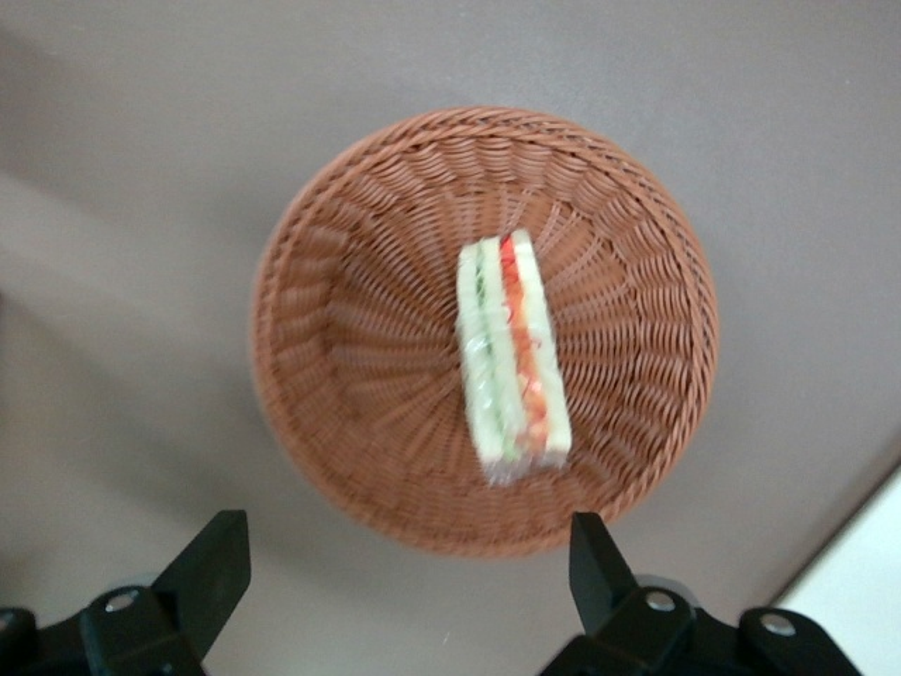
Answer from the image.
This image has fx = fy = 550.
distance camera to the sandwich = 29.8 cm.
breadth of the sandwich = 5.2 cm.
